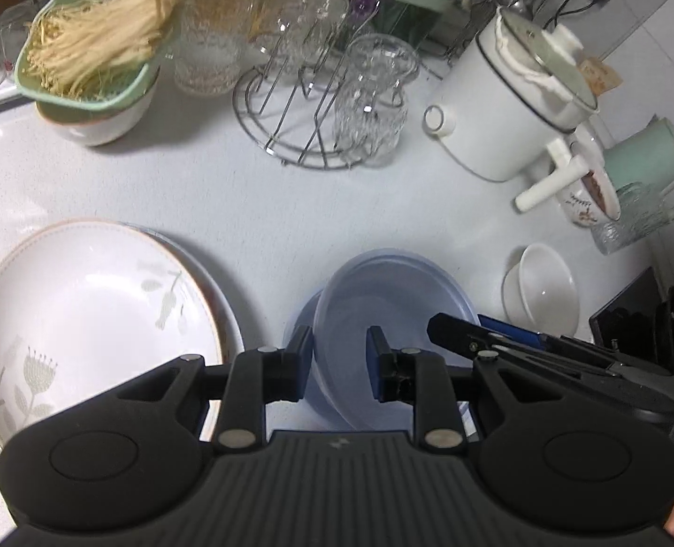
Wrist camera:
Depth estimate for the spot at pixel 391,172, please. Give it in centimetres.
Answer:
The depth is 38 centimetres.
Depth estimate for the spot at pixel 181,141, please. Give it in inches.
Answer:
Somewhere near 12 inches.
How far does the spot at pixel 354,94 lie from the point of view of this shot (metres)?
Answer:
Close to 0.27 metres.
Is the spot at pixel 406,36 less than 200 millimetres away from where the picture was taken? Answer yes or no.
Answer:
No.
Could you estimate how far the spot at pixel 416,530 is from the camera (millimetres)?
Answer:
Approximately 40 millimetres.
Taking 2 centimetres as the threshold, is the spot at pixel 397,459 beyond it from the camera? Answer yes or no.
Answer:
Yes.
